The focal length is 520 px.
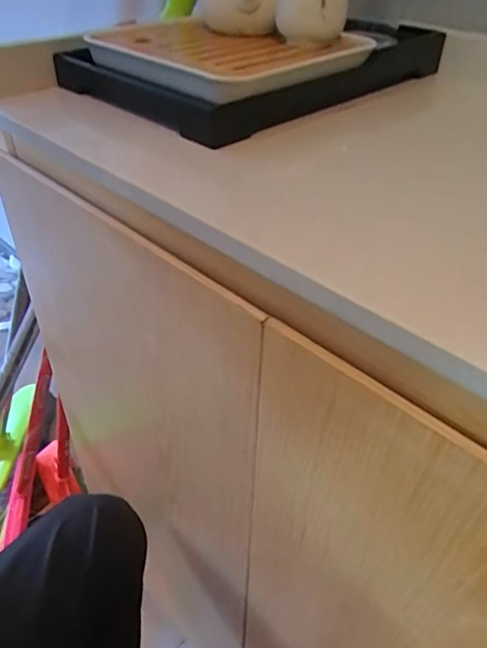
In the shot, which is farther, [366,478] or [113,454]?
[113,454]

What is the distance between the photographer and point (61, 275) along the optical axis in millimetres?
621

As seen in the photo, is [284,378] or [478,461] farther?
[284,378]

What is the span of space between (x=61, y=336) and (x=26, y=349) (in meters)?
0.048

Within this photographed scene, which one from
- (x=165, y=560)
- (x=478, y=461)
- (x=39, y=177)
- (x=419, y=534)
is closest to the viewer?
(x=478, y=461)

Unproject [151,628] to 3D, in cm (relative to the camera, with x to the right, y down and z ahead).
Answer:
(-15.0, 49.9, 85.2)

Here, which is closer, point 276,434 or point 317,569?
point 276,434

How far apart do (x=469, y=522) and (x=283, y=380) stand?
122mm

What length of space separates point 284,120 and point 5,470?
0.970m

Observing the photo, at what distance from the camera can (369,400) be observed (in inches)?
10.38

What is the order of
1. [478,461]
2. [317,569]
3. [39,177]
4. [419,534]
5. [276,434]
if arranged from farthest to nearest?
[39,177] → [317,569] → [276,434] → [419,534] → [478,461]

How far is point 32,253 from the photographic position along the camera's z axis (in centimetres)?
59.6

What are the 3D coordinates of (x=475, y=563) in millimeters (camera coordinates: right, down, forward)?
(115, 119, 259)

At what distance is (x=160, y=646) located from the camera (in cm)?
85.0

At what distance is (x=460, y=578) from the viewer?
273 millimetres

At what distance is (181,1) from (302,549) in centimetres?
56.8

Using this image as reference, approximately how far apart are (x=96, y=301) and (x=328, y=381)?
1.462 feet

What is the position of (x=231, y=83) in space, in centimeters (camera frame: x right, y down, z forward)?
(-0.9, -18.0, 39.1)

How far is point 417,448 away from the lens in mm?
253

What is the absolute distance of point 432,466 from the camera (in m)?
0.250

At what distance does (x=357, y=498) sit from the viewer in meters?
0.305

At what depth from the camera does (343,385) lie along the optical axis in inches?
10.78

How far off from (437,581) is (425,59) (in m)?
0.489
